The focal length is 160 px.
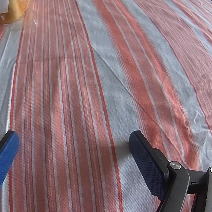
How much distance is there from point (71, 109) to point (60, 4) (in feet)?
0.594

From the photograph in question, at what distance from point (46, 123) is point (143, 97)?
9.0cm

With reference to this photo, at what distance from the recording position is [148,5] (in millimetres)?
239

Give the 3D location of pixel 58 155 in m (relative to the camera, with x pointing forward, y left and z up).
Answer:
(0.109, 0.034, -0.038)

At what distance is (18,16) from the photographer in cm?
16.2

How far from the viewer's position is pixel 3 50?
14.4 cm

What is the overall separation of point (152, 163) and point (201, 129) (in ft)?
0.308

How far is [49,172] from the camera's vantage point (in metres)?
0.102

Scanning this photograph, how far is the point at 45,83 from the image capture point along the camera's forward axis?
0.135 meters

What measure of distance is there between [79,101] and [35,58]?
6.8 centimetres

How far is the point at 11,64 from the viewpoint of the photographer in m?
0.138

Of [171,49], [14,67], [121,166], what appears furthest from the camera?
[171,49]

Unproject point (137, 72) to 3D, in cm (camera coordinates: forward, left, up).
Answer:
(15.7, -3.3, 3.3)

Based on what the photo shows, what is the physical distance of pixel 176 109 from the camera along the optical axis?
0.145 metres

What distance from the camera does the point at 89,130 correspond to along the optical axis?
0.122 meters

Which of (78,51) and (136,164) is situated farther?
(78,51)

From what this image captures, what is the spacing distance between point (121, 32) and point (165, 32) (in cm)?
7.4

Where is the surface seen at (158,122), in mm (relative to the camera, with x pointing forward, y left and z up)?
(136, -48, -15)

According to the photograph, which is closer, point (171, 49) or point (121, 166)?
point (121, 166)

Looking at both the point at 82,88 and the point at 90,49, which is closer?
the point at 82,88

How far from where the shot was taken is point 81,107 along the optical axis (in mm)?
130

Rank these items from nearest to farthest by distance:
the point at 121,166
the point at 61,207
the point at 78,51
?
the point at 61,207 < the point at 121,166 < the point at 78,51

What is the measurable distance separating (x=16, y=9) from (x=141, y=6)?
206mm
